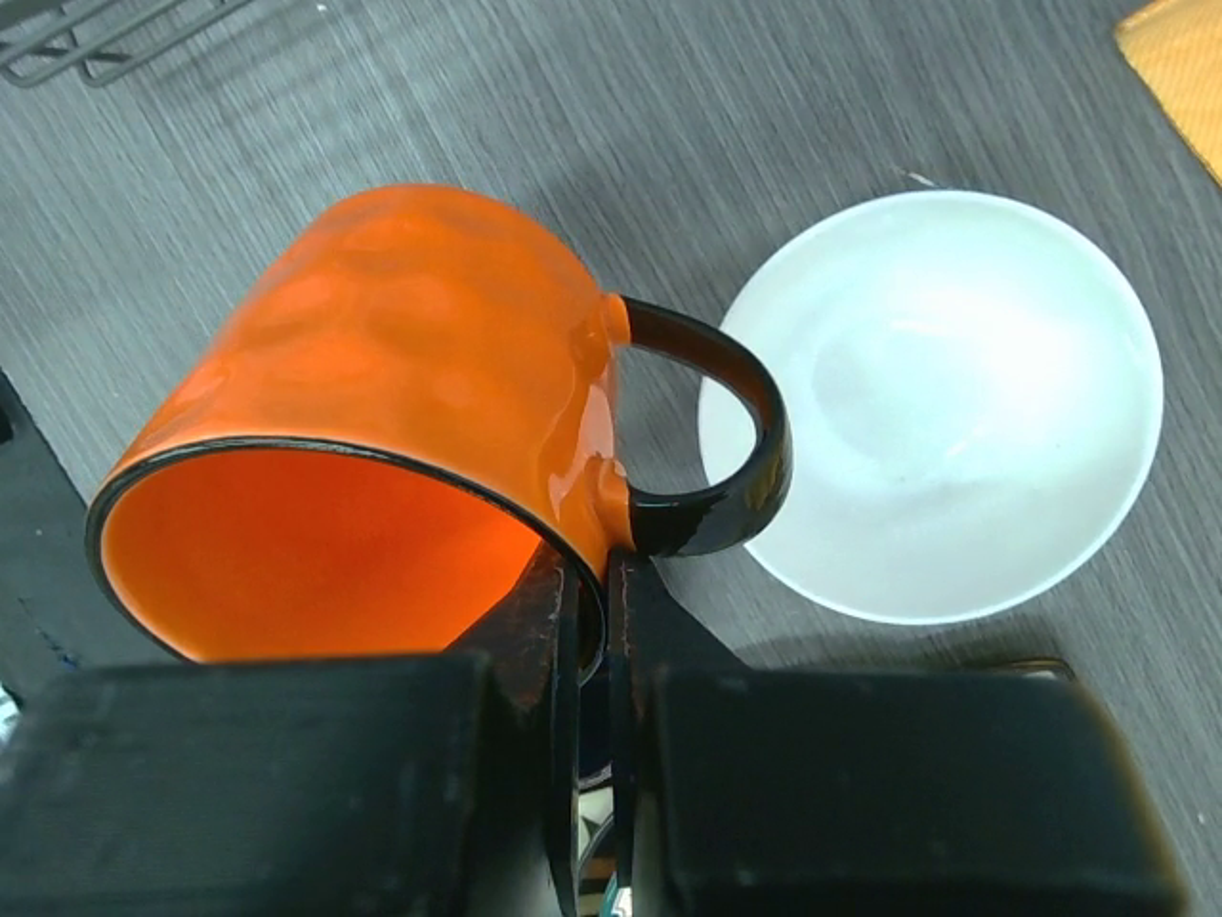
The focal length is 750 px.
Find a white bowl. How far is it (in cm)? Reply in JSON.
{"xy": [961, 354], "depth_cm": 23.7}
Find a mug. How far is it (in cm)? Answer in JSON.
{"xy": [392, 425], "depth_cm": 10.4}
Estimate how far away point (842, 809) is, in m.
0.030
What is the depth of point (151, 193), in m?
0.299
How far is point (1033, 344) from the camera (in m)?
0.211
